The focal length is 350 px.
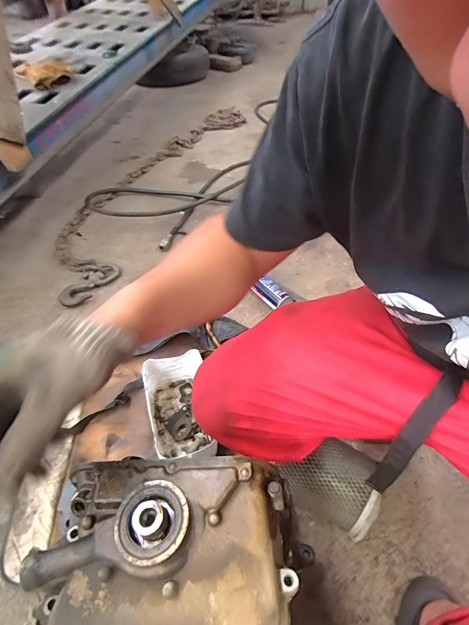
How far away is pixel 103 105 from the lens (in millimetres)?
1498

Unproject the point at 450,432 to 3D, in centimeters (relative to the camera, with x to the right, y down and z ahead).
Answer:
(20.6, 11.4, 33.3)

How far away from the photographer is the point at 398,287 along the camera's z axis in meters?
0.326

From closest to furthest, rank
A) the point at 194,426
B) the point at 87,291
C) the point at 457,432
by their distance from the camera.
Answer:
the point at 457,432 → the point at 194,426 → the point at 87,291

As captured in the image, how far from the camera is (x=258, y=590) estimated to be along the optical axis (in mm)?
249

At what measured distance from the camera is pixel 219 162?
1585mm

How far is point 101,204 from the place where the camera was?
4.231 ft

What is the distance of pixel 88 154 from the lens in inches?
65.90

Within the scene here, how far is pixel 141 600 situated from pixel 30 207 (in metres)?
1.503

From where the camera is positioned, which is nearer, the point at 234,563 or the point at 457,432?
the point at 234,563

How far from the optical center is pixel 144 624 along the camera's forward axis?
9.53 inches

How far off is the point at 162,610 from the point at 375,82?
0.387 metres

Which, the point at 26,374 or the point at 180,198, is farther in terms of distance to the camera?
the point at 180,198

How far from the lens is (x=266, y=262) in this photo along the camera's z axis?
42.3 cm

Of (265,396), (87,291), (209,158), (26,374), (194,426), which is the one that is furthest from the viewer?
(209,158)

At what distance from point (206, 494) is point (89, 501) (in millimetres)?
107

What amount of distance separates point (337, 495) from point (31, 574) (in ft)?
1.444

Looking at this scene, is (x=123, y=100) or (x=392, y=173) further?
(x=123, y=100)

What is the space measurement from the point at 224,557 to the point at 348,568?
440mm

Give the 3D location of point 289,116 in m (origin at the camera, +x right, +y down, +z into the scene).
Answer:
(0.044, -0.157, 0.280)

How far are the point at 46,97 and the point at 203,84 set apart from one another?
51.78 inches

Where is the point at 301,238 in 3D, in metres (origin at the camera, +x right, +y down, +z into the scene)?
(0.073, -0.080, 0.377)

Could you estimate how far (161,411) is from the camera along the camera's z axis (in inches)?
29.63
